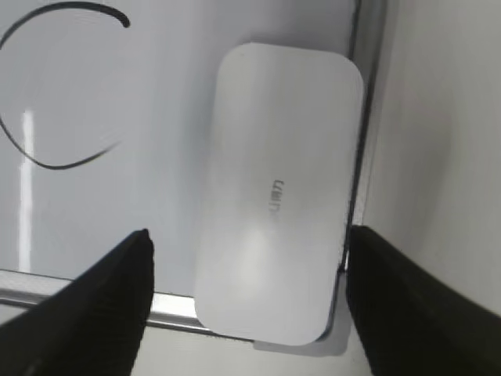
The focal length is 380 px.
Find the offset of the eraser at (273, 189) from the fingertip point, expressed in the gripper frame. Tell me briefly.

0.011 metres right, 0.002 metres up and 0.041 metres forward.

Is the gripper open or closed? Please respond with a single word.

Open

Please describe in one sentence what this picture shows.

A pale, rounded rectangular object resembling an eraser rests near the corner of a whiteboard marked with a dark curved line, with two dark gripper fingers visible at the lower edge.

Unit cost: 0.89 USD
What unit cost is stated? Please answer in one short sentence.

The stated unit cost is 0.89 USD.

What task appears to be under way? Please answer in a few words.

Apparently wiping a whiteboard

